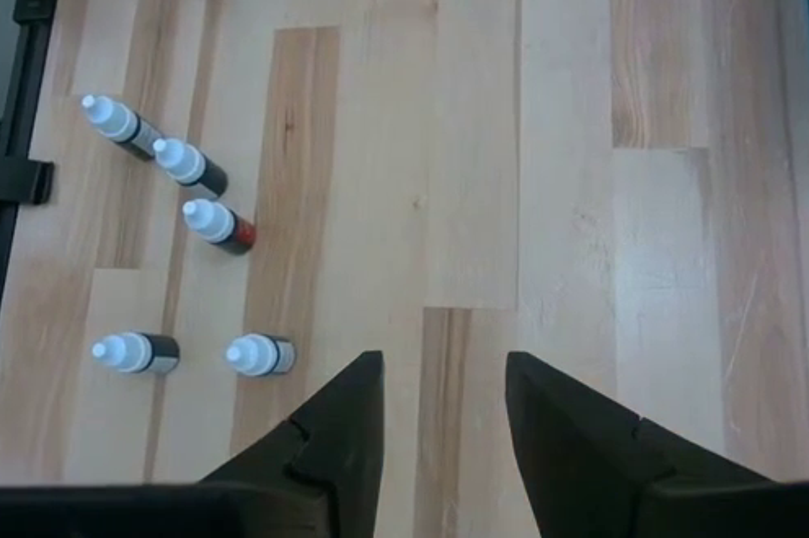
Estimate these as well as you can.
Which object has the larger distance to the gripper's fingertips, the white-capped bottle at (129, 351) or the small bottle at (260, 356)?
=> white-capped bottle
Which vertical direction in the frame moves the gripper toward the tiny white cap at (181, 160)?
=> up
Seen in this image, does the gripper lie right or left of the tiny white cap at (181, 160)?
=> right
